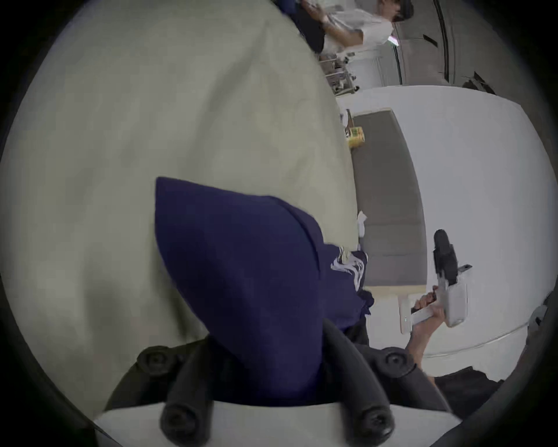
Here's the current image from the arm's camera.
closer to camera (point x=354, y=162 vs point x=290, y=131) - Point x=290, y=131
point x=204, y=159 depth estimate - 3.8 inches
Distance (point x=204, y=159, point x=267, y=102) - 4.8 inches
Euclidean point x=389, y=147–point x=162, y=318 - 44.7 inches
